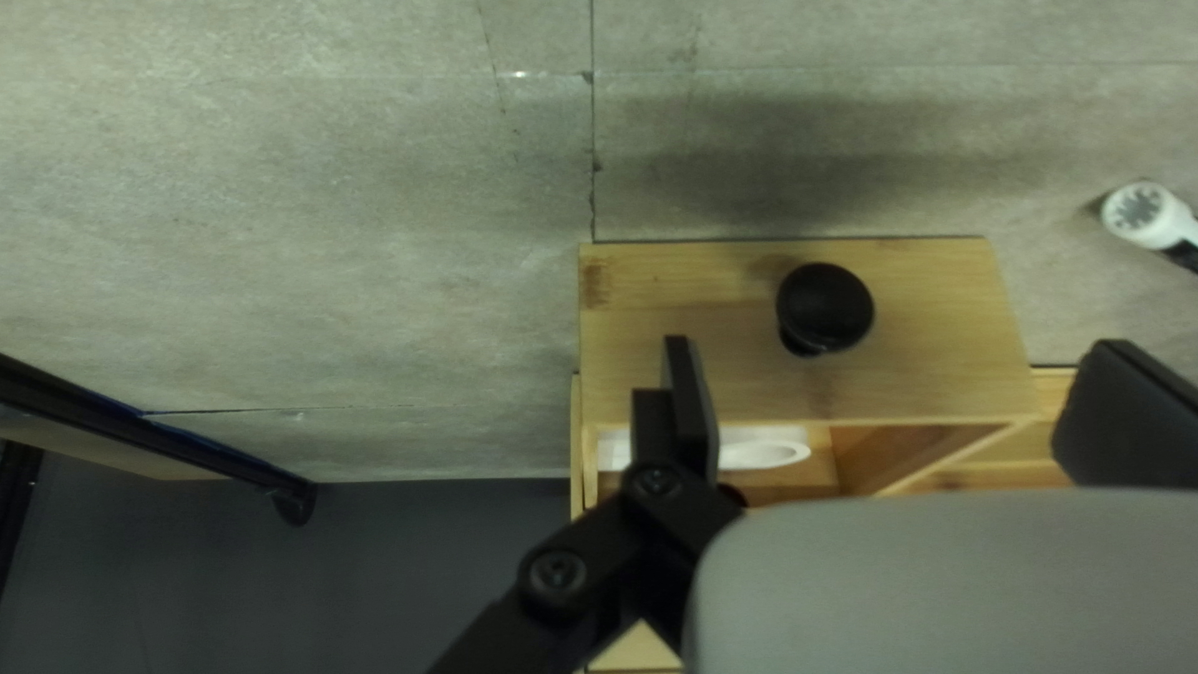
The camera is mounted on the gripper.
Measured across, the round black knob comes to 3 cm.
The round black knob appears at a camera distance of 21 cm.
